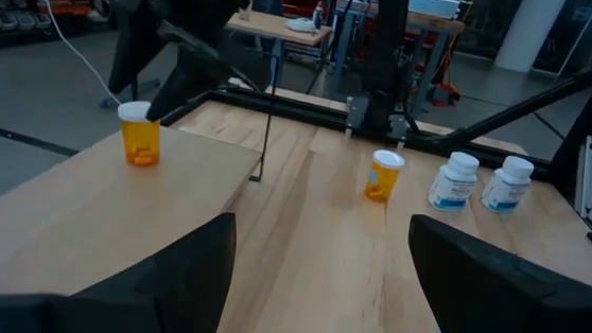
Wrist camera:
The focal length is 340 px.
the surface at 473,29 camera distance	4.92 m
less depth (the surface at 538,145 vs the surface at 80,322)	the surface at 80,322
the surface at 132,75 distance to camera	0.32 m
